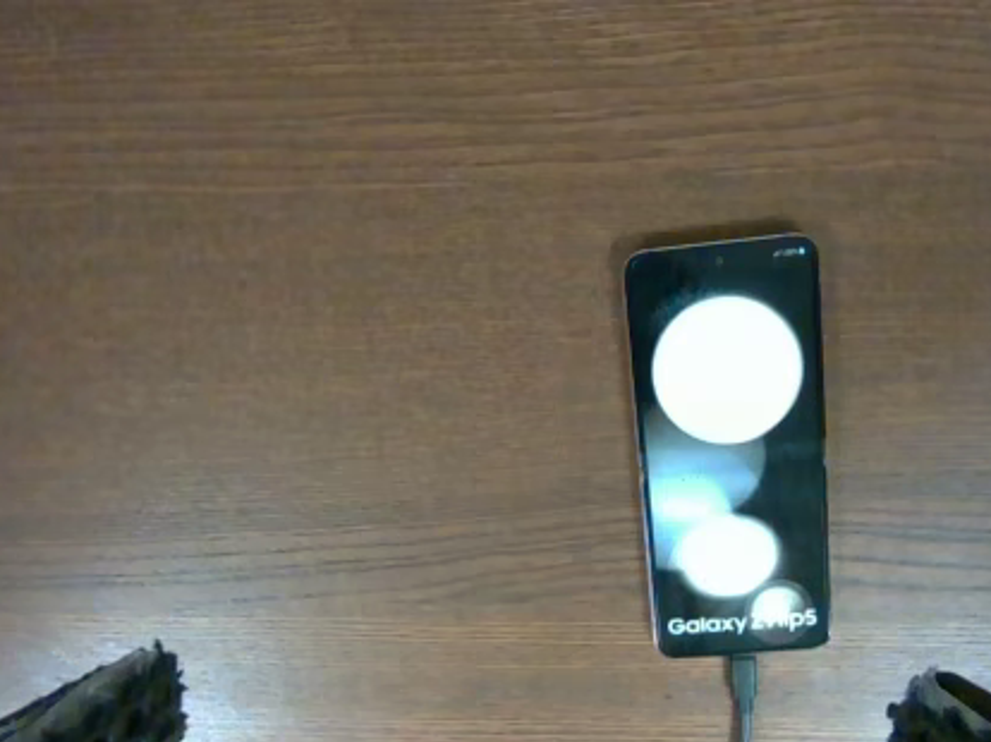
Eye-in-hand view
Question: sideways move needed to align with the phone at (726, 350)?
Answer: It comes to 2.5 inches to the right.

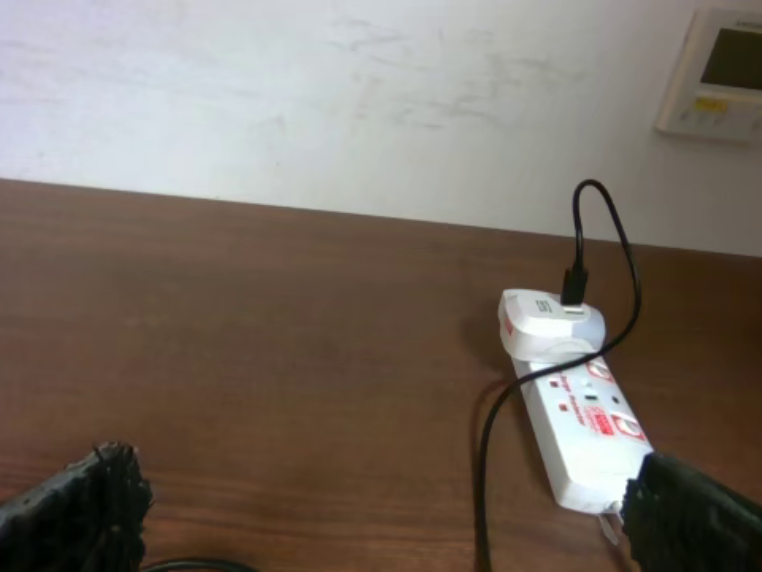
Question: sideways move needed to align with the white adapter at (592, 439)?
Answer: It comes to 4.6 inches to the right.

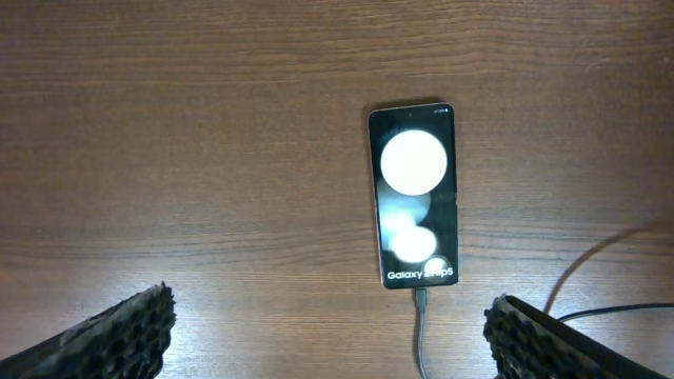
Question: sideways move needed to align with the phone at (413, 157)?
Answer: It comes to 2.5 inches to the right.

